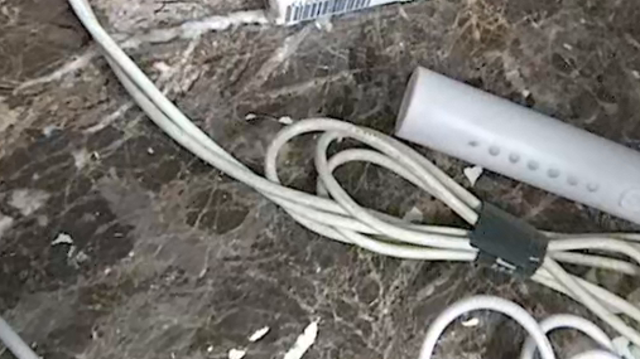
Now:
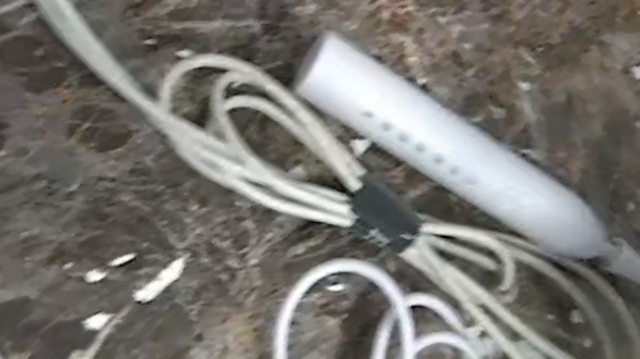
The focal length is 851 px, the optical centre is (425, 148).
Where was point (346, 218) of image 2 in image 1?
[468, 252]
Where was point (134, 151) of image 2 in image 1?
[253, 226]
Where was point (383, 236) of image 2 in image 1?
[509, 263]
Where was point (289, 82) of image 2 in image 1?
[390, 126]
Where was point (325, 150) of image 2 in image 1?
[435, 187]
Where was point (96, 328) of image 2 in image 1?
out of view
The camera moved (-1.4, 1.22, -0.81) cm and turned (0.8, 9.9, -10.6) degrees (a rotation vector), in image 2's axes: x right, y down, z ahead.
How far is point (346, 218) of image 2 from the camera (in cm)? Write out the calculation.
Same point in image 1: (468, 252)
Lens distortion: small, but non-square pixels can throw off triangulation
Depth by eye ≈ 29.7 cm
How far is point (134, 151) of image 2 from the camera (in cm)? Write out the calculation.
Same point in image 1: (253, 226)
Lens distortion: small
With the camera's turn undone = (253, 226) rotated by (-0.8, -9.9, 10.6) degrees = (80, 194)
Disparity in x = 80 − 134 = -54 px
Pixels from centre = 80 − 425 = -345 px
Depth = (focal length × move right − pixels from centre × move ahead) / disparity = (851 × (-1.4) − (-345) × (-0.81)) / (-54) = (-1191.4 − 279.45) / (-54) = -1470.85 / (-54) = 27.2 cm
